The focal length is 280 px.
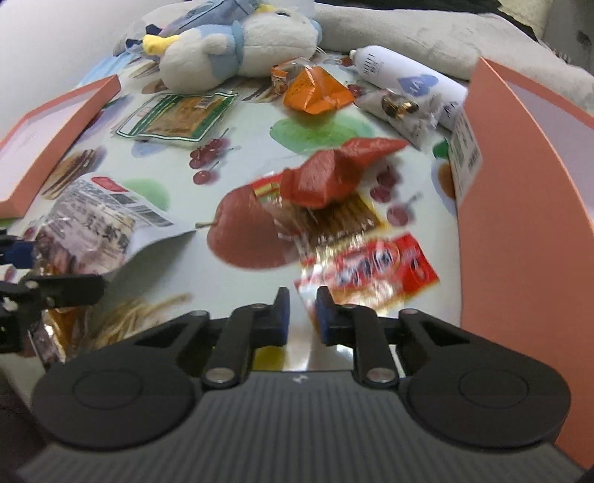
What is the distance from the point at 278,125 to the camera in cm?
28.4

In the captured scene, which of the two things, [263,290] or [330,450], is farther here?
[263,290]

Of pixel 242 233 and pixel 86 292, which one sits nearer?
pixel 86 292

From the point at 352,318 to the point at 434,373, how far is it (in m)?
0.04

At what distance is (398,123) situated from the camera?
0.26m

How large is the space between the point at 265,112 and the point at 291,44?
0.345 ft

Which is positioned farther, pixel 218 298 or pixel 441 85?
pixel 441 85

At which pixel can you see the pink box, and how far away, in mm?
(520, 208), 111 mm

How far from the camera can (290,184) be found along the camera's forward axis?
19.6 cm

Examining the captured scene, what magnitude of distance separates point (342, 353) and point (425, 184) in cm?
16.8

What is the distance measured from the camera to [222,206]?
0.22 meters

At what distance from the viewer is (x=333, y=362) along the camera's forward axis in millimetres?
149

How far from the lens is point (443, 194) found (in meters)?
0.23

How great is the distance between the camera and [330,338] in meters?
0.09

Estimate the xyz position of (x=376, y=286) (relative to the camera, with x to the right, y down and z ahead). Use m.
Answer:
(0.050, 0.037, 0.178)

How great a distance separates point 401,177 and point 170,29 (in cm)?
36.5

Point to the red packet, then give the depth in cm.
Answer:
(368, 269), 18.5 cm

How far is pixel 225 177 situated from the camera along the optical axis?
0.24 meters

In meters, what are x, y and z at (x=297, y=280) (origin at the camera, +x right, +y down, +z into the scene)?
(-0.003, 0.033, 0.181)
